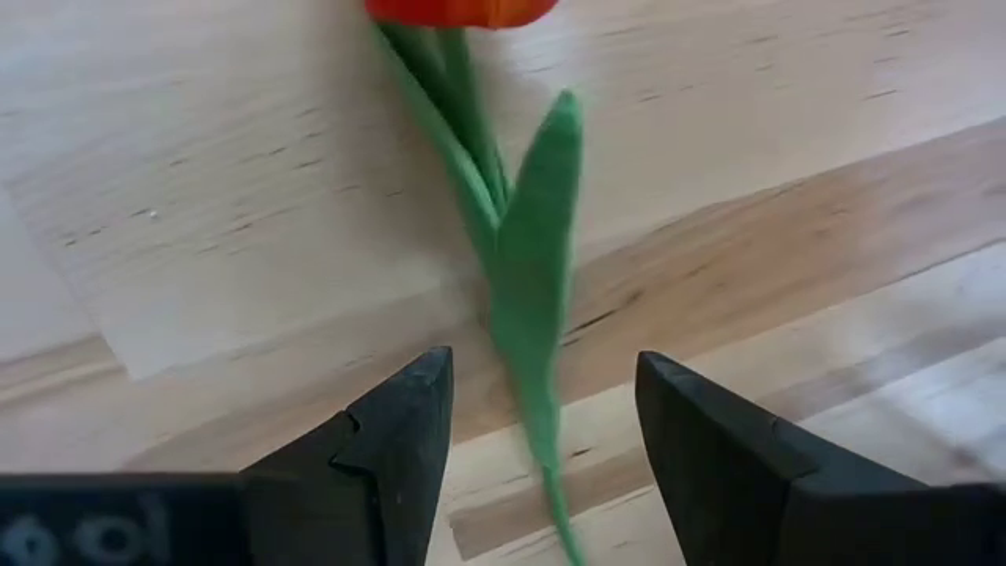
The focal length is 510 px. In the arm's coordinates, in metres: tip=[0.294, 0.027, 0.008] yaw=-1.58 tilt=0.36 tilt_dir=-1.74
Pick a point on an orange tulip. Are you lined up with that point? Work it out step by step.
Orange tulip: at (470, 95)
Going straight down, the gripper lands at: (540, 360)
Error right in the image ≈ -0.015 m
Error up in the image ≈ 0.056 m
Image right, in the arm's axes = (cos(yaw), sin(yaw)) = (cos(-1.58), sin(-1.58)) = (-0.009, -1.000)
Image up, in the arm's axes = (-sin(yaw), cos(yaw)) = (1.000, -0.009)
Move = error right * image right + error up * image up = -0.015 * (-0.009, -1.000) + 0.056 * (1.000, -0.009) = (0.056, 0.014) m
Goal = tip + move = (0.294, 0.027) + (0.056, 0.014) = (0.350, 0.041) m
Length of the move = sqrt(0.056^2 + 0.014^2) = 0.058 m
Lined up (within 0.02 m)? 0.058 >= 0.02, so no
